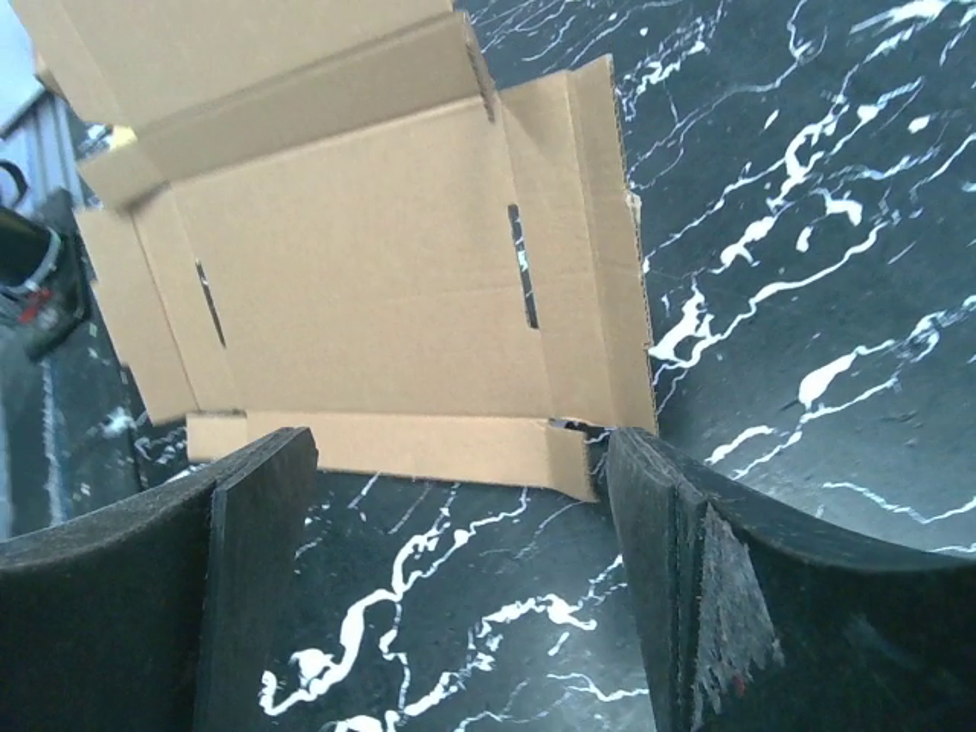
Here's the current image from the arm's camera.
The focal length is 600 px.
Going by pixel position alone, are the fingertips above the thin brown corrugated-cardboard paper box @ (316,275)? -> no
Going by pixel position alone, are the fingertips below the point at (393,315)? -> yes
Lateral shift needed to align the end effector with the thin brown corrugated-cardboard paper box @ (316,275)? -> 7.1 cm left
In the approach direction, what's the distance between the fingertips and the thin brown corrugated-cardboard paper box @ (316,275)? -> 13.5 cm
